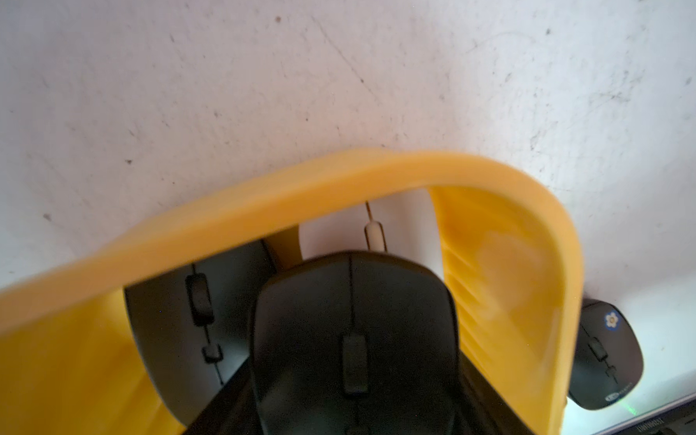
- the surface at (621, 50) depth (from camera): 11 cm
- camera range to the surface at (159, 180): 10 cm
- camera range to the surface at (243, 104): 9 cm
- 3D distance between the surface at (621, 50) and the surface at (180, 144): 19 cm
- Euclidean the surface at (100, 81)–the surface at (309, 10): 7 cm
